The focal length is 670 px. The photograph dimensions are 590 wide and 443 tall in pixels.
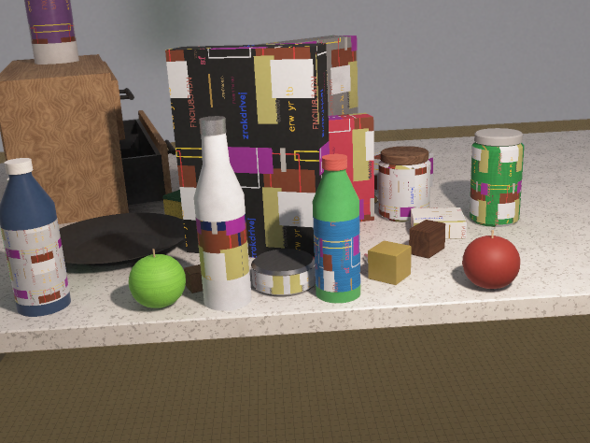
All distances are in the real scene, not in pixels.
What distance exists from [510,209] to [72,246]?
684mm

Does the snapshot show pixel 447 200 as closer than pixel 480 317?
No

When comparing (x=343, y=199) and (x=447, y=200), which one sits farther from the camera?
(x=447, y=200)

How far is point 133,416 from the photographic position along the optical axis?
1.900 metres

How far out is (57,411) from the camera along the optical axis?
6.362ft

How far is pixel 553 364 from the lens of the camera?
2.056 m

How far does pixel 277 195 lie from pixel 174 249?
20.3 centimetres

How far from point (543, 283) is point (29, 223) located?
0.637m

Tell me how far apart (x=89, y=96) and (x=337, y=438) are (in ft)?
3.649

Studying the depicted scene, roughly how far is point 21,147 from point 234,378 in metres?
1.165

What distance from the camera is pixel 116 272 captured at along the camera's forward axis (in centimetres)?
94.7

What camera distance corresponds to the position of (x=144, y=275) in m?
0.799

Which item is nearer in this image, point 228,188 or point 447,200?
point 228,188

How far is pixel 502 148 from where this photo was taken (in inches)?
39.62

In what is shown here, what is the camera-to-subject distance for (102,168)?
1.161 metres

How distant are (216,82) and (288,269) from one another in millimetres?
276

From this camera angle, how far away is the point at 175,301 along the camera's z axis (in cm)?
82.5

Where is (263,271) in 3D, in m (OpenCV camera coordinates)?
(-0.040, 0.063, 0.841)

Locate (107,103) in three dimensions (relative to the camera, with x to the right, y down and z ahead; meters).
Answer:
(-0.318, -0.201, 1.132)

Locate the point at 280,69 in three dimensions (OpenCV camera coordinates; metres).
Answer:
(-0.019, -0.198, 0.870)

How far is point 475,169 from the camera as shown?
3.413 ft
